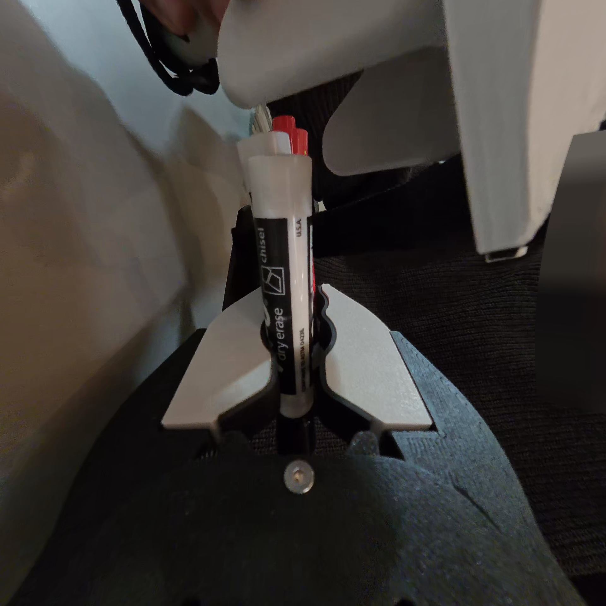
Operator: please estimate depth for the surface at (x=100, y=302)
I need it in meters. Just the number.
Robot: 0.088
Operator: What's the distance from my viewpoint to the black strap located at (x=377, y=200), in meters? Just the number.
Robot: 0.072
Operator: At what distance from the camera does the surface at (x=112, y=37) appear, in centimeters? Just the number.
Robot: 11.1
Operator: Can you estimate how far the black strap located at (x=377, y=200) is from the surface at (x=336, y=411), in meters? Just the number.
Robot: 0.060
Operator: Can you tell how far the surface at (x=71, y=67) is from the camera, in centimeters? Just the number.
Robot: 9.0
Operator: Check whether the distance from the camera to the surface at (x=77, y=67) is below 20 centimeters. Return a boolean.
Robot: True
